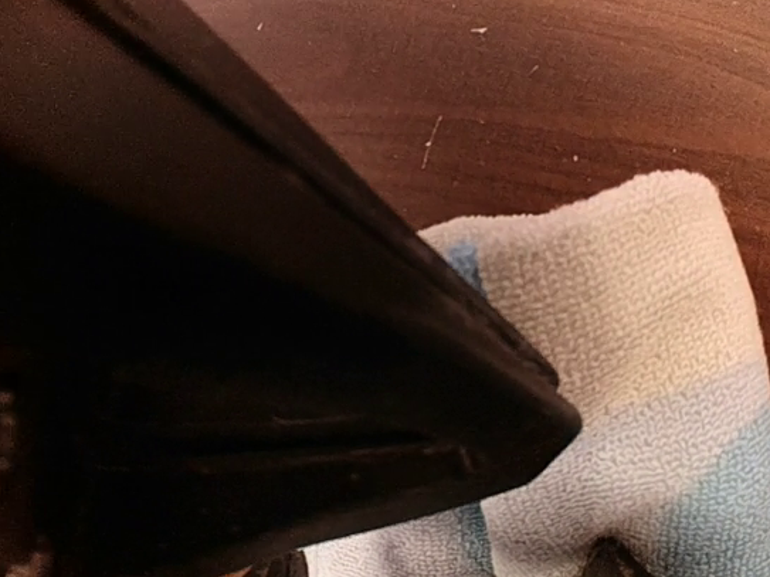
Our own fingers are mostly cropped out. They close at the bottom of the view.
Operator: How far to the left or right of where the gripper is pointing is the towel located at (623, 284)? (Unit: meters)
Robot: right: 0.027
